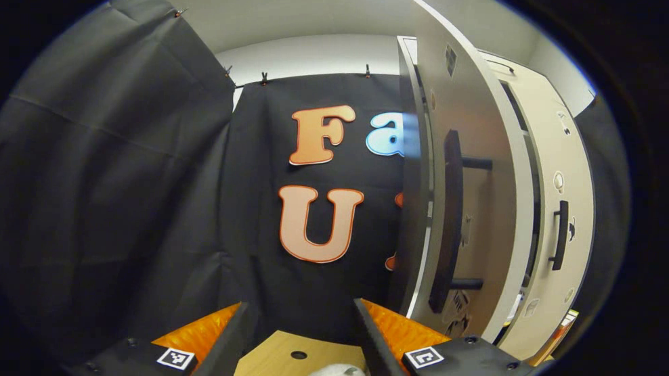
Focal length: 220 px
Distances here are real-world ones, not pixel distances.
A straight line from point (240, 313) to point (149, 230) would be 574 millimeters long.
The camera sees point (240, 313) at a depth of 111 millimeters.
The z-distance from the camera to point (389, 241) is 734 millimeters.
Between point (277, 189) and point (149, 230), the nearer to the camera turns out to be point (149, 230).
